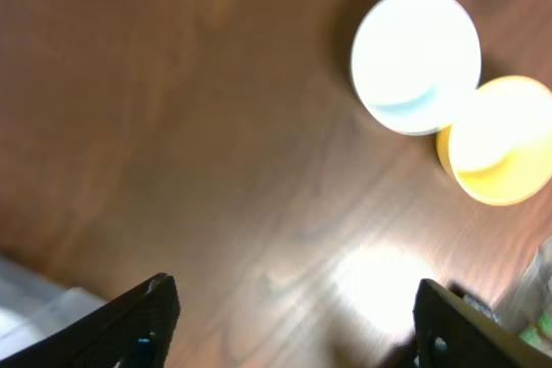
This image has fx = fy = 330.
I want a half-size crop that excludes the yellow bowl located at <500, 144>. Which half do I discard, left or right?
right
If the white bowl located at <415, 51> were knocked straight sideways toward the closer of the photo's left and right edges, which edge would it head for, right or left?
right
